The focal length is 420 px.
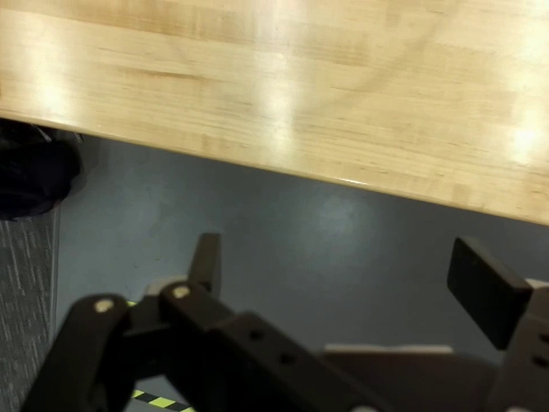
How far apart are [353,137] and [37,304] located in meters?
1.727

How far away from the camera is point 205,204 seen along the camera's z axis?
4.791 ft

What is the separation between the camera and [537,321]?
98mm

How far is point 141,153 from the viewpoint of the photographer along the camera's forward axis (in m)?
1.440

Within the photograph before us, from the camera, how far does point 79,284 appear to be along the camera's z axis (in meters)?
1.619

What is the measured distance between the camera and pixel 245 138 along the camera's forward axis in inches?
14.70

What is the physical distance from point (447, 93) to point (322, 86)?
100mm

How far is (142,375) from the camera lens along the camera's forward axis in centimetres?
11.3

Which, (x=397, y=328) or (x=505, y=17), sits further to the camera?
(x=397, y=328)

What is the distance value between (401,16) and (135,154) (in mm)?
1256

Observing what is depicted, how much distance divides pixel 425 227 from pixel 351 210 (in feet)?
0.786

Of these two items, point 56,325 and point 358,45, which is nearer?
point 358,45

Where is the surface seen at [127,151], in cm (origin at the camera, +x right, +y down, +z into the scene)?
(-51.0, -19.0, 144.3)

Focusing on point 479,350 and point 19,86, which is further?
point 479,350

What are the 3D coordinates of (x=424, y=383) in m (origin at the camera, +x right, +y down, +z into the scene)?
(0.030, 0.036, 0.086)

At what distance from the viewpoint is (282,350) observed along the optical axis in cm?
8.5

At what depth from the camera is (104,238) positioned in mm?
1556

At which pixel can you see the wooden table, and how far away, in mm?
(261, 86), 358 mm
